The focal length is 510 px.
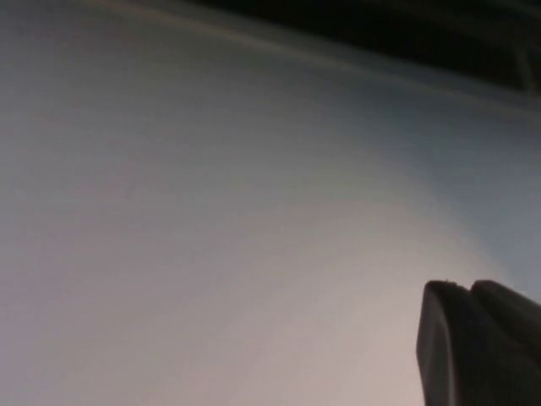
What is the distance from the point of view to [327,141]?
448mm

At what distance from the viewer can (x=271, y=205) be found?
15.58 inches

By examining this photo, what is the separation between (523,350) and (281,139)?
1.169 ft

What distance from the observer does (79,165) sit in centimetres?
35.8

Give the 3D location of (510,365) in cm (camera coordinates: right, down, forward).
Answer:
(3.8, 2.4, 8.1)

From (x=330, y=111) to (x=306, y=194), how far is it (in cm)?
9.9

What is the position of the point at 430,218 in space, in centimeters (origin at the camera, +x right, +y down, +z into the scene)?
(14.3, 0.8, 44.3)

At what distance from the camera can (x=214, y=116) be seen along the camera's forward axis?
0.418 m

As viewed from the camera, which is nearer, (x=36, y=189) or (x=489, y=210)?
(x=36, y=189)

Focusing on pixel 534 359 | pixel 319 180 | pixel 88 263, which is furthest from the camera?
pixel 319 180

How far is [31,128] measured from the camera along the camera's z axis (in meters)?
0.360

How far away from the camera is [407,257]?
0.415 metres

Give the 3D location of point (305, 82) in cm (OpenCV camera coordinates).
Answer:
(3.7, -11.8, 47.4)

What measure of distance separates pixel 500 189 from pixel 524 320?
434mm

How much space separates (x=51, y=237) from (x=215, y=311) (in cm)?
11.5

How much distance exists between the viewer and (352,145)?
455mm

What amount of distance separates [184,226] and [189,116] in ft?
0.323

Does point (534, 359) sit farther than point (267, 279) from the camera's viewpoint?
No

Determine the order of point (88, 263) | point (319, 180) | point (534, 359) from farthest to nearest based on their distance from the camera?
point (319, 180) → point (88, 263) → point (534, 359)

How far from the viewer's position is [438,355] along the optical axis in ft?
0.332

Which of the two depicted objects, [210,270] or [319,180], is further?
[319,180]

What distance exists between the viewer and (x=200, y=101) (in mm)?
421
